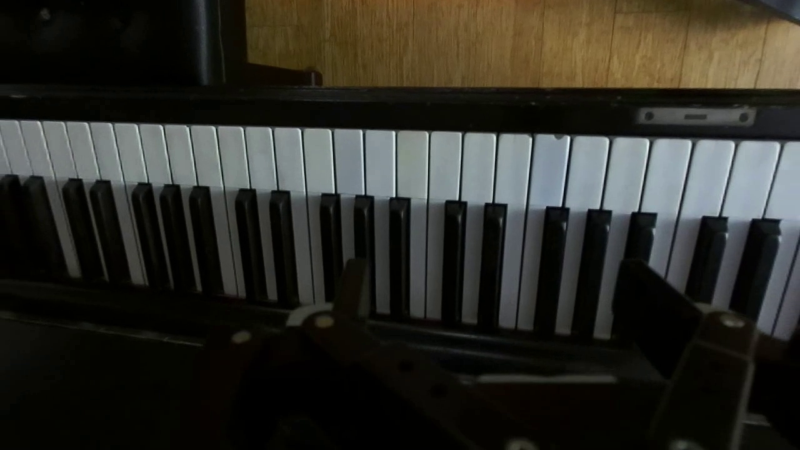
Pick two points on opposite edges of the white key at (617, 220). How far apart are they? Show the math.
Physical span ≈ 14.2 cm
Endpoints: (598, 337), (631, 138)
Span in pixels = √((631 − 598)² + (337 − 138)²) = 202 px
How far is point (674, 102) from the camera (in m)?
0.299
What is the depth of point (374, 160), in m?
0.330
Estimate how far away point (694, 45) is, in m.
0.895
